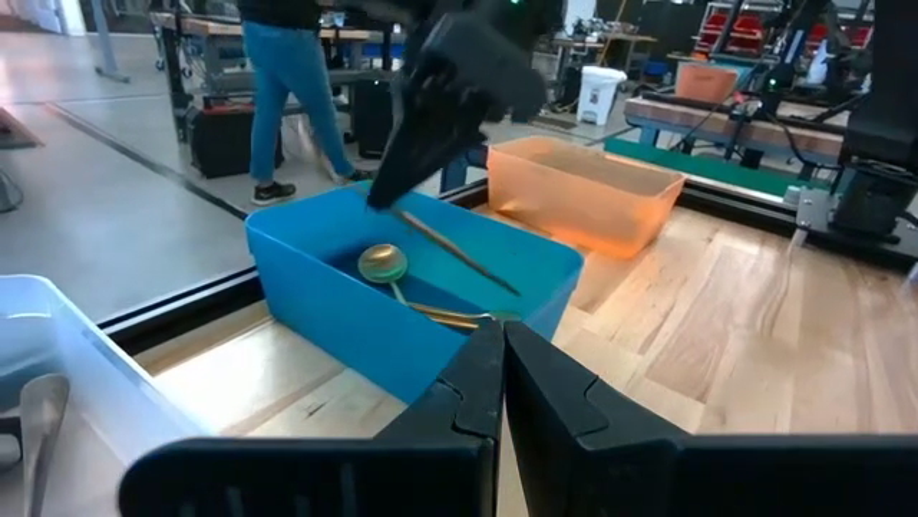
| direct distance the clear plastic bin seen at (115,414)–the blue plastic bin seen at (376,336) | 0.12 m |
